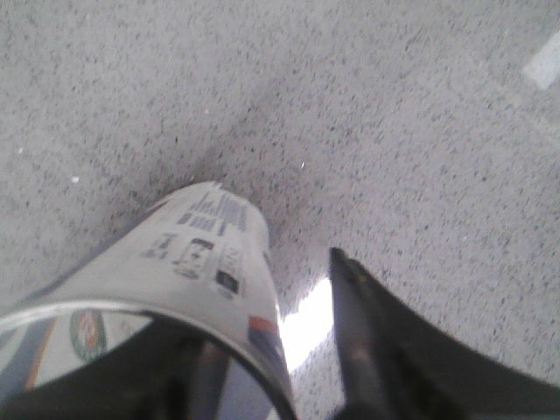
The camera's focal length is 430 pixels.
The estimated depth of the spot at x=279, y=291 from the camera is 29.0 centimetres.
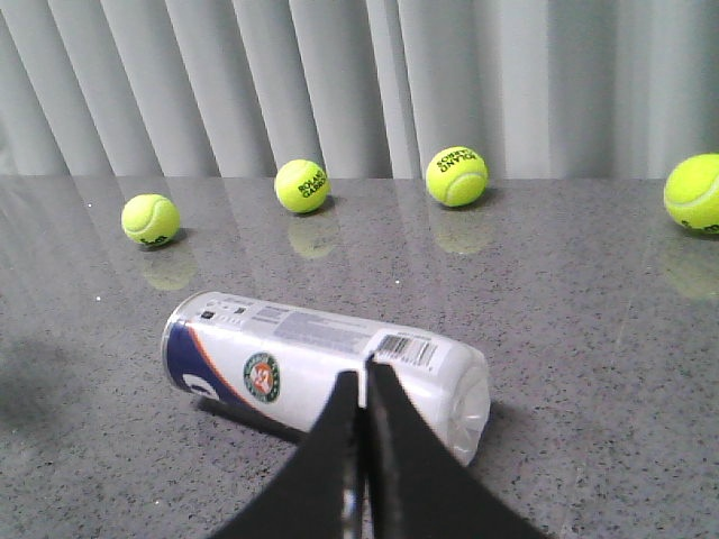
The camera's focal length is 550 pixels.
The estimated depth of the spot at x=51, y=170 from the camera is 112.9 centimetres.
